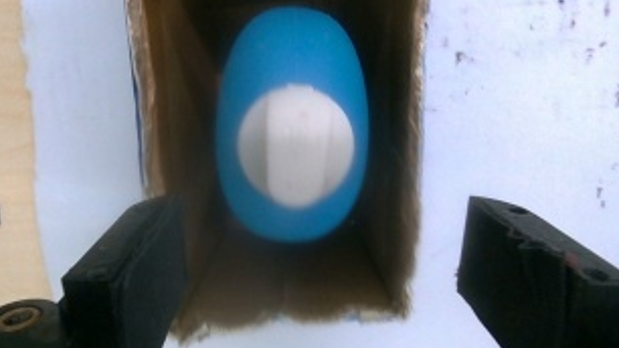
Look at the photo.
Operator: The white cap — depth, in centimeters?
Robot: 12
Operator: The cardboard box — depth, in centimeters?
Robot: 19
Operator: The white cap: how wide, in centimeters?
Robot: 3
